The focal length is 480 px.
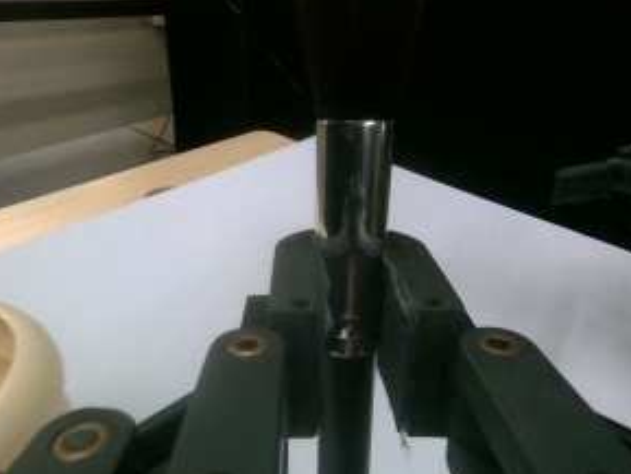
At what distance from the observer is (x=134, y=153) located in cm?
201.4

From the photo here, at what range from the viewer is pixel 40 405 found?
0.163 metres

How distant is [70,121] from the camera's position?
154.8cm

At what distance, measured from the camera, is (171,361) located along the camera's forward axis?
300mm

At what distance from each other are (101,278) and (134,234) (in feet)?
0.218

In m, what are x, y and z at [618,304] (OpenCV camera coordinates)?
(0.264, 0.059, 0.417)

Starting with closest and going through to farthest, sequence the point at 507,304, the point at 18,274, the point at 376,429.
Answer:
the point at 376,429 → the point at 18,274 → the point at 507,304

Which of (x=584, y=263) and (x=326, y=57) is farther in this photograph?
(x=584, y=263)

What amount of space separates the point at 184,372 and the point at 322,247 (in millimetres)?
236

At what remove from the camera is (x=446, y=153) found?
116.7cm

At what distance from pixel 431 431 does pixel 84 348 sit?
278 millimetres

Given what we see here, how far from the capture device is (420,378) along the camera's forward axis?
0.078m

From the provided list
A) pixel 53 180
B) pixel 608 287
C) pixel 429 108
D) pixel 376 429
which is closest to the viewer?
pixel 376 429

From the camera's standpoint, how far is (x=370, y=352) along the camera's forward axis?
0.301 ft

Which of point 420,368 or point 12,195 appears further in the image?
point 12,195

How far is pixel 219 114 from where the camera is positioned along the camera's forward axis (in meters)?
1.536

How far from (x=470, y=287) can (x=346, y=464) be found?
341 mm

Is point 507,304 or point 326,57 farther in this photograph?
point 507,304

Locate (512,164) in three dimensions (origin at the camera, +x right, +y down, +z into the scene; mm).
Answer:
(443, -163, 1081)

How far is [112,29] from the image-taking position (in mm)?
1552

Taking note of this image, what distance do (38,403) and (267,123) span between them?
1448mm

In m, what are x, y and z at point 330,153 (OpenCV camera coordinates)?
(0.003, -0.015, 0.086)
